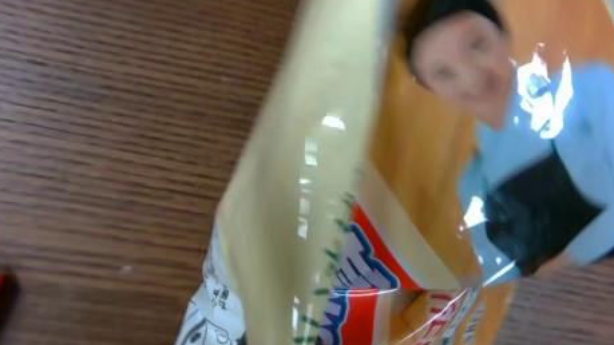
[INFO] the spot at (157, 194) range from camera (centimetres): 12.2
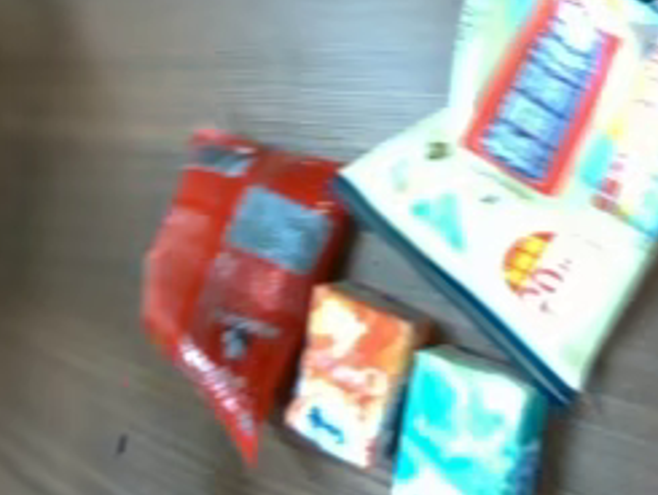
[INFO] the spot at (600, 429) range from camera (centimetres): 36.1
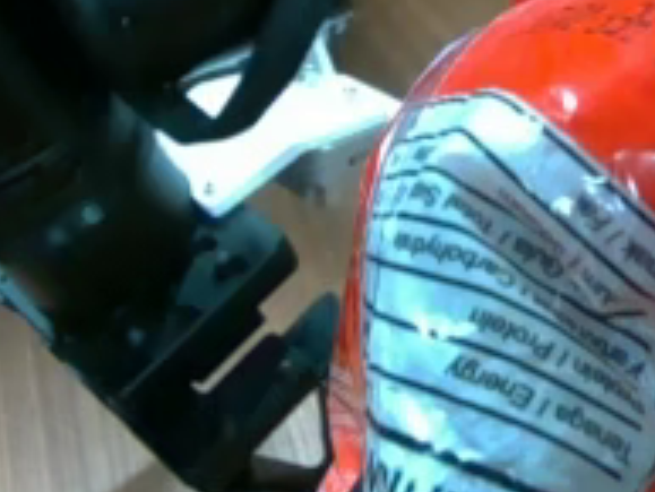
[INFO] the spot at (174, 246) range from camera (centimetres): 32.3
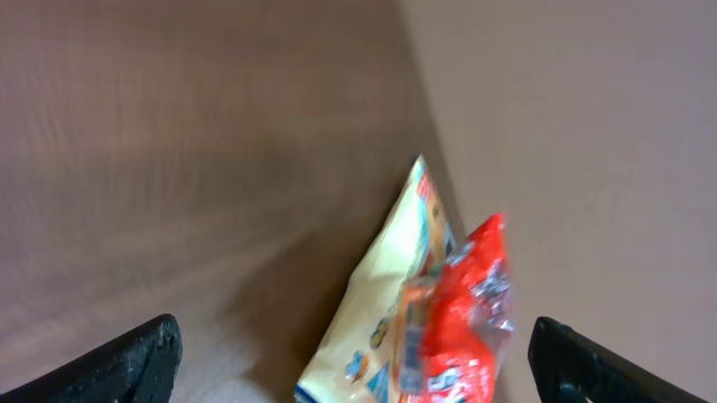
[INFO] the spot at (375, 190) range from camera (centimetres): 33.3
